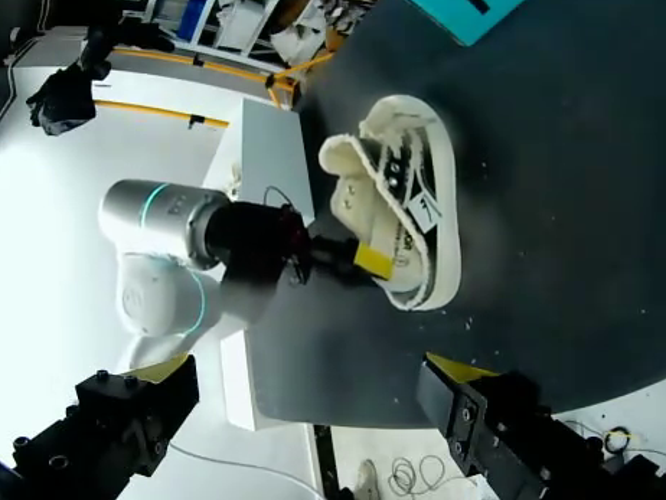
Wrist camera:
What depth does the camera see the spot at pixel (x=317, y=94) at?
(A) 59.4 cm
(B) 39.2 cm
A

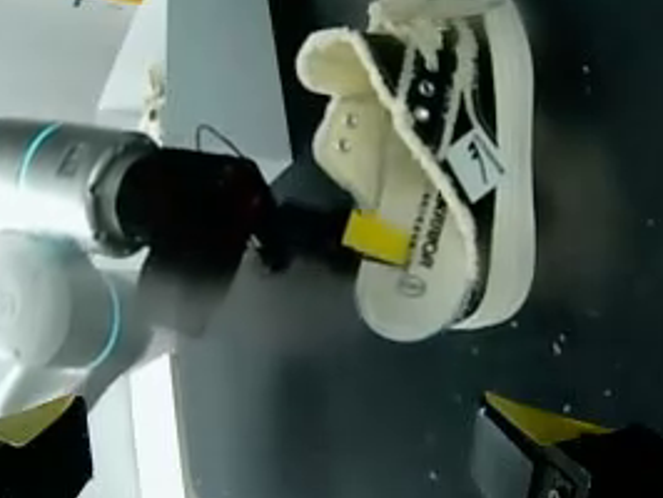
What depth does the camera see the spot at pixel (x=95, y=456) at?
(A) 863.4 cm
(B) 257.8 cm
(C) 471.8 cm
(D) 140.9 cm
D

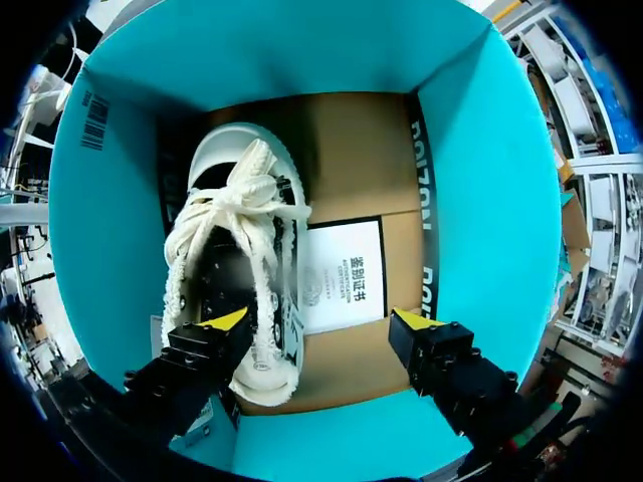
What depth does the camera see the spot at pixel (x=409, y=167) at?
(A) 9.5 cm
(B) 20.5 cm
B

